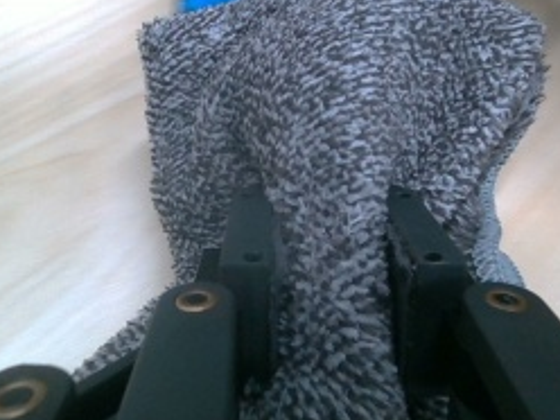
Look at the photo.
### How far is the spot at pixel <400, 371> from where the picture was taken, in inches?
About 3 in.

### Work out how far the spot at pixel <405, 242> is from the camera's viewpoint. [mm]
Its depth is about 73 mm.

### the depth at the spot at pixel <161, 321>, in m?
0.06 m.

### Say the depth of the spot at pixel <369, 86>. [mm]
Somewhere near 86 mm.

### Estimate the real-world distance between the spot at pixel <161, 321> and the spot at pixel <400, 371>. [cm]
~4 cm

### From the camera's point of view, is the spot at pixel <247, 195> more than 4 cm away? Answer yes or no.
Yes

